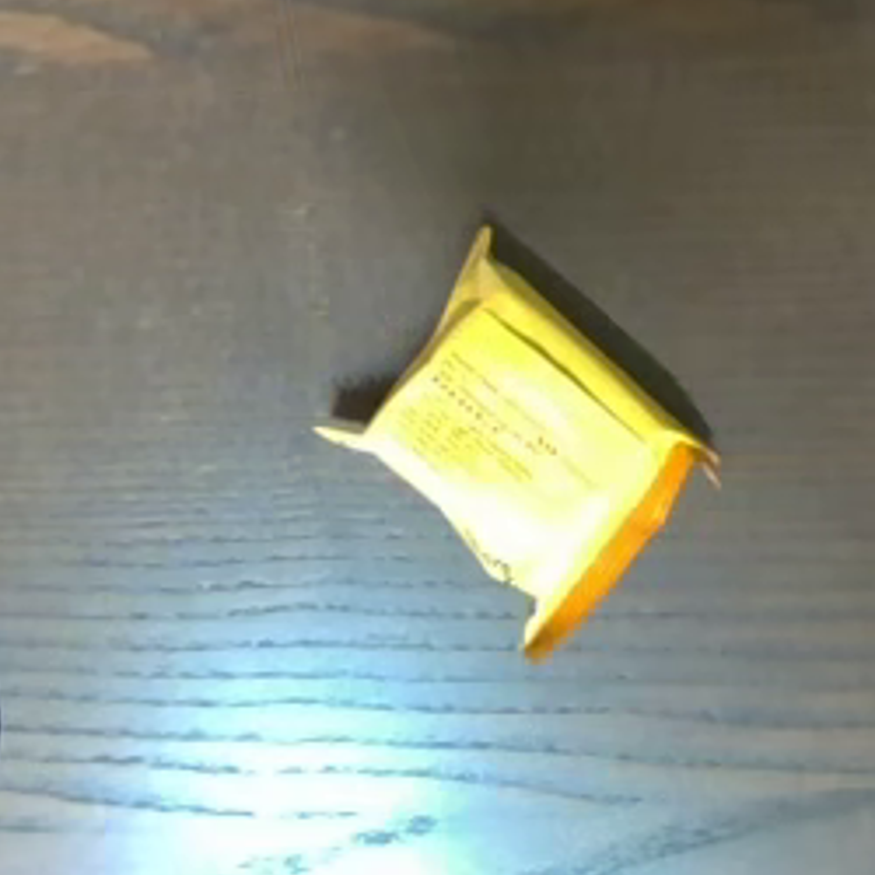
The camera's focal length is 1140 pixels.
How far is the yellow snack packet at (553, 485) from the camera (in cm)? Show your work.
True size ≈ 6.3 cm
Opposite edges: (420, 352), (631, 562)
Size in pixels = √((631 - 420)² + (562 - 352)²) = 298 px
Depth = focal length · true size / size in pixels = 1140 · 6.3 / 298 = 24.1 cm
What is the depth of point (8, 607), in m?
0.265
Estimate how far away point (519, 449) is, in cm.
24.0
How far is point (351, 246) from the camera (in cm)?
27.2
